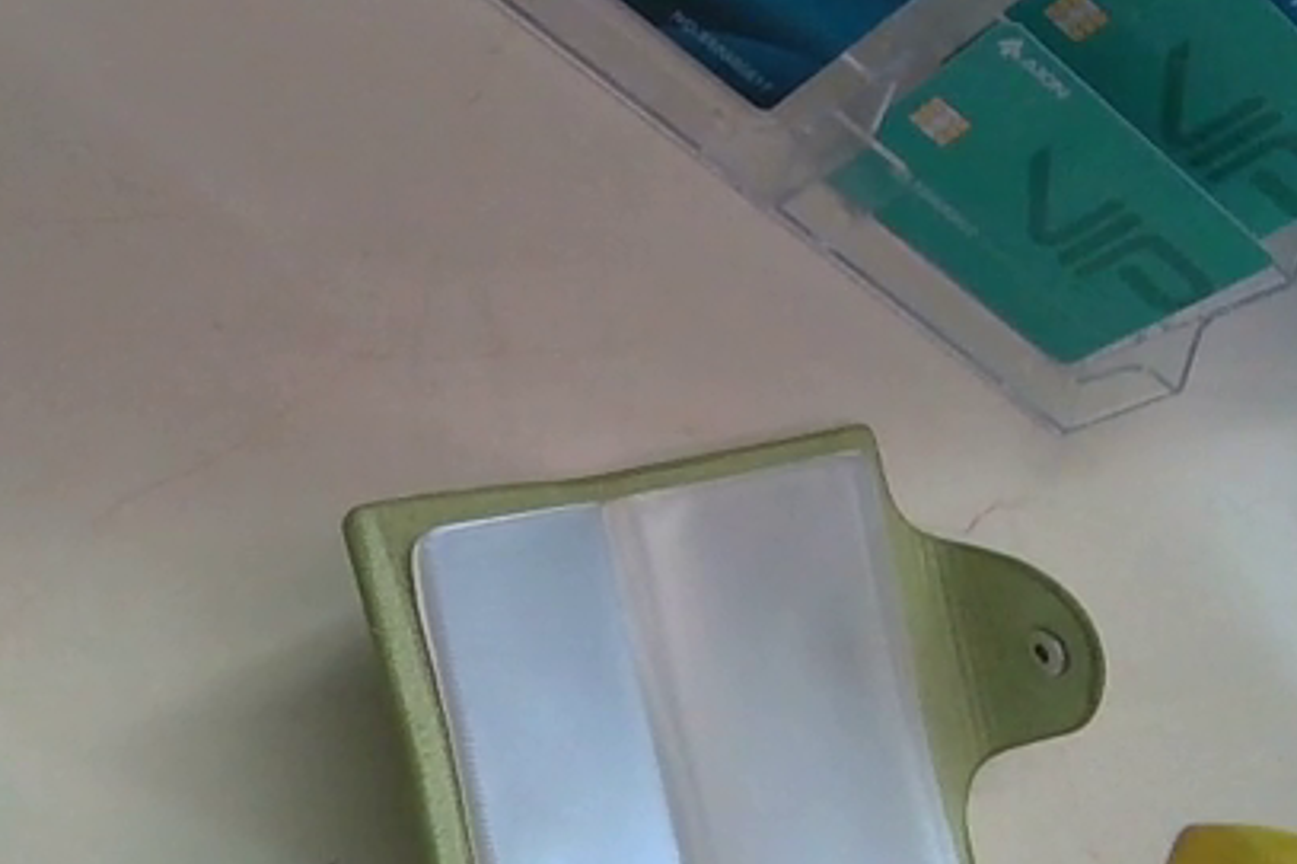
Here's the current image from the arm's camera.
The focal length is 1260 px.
1. The teal credit card at (x=1027, y=189): how wide in cm? Round it. Digits only.
5
2. Estimate, in the real 3D scene, the distance from the teal credit card at (x=1027, y=189) to the card holder at (x=702, y=693). Answer in cm. Round it. Digits only.
13
